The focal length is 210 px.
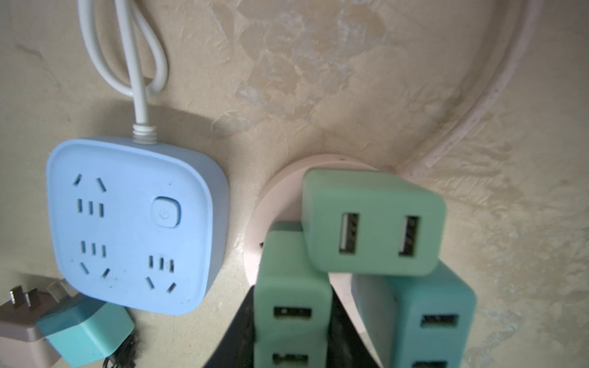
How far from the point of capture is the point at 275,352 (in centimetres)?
7.4

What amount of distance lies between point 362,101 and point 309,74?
0.115ft

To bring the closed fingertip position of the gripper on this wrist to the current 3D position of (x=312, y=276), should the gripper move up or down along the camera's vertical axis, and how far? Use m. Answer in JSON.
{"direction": "up", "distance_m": 0.020}

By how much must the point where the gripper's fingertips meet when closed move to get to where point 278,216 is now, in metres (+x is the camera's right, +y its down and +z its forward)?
(-0.006, -0.032, 0.019)

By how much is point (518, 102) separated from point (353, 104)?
0.306 feet

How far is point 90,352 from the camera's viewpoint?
0.487ft

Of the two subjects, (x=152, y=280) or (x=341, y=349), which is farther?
(x=152, y=280)

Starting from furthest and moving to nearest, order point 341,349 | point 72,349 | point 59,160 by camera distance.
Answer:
1. point 72,349
2. point 59,160
3. point 341,349

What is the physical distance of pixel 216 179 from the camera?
0.123 m

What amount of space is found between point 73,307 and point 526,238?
0.310 metres

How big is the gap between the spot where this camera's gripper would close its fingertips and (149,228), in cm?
8.7

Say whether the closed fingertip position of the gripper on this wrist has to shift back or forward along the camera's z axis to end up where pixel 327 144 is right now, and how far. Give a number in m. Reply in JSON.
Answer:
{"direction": "forward", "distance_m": 0.037}

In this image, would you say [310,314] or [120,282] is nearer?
[310,314]

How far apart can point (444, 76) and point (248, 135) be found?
12.0cm

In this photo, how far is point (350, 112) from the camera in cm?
12.6

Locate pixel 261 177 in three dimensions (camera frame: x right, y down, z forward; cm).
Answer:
(-2.0, -0.3, 13.8)

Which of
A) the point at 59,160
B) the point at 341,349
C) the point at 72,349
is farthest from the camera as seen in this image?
the point at 72,349

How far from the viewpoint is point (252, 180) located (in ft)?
0.456

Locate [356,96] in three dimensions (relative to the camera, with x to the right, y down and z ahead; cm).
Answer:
(3.9, -4.8, 12.4)

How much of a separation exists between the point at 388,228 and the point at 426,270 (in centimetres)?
2.0

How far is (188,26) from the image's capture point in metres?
0.121

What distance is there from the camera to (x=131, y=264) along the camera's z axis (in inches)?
4.88

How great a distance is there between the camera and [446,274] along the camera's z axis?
0.075m

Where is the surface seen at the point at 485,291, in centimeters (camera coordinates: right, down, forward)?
(13.9, 7.4, 14.8)

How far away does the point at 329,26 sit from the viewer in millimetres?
116

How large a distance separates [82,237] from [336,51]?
180 mm
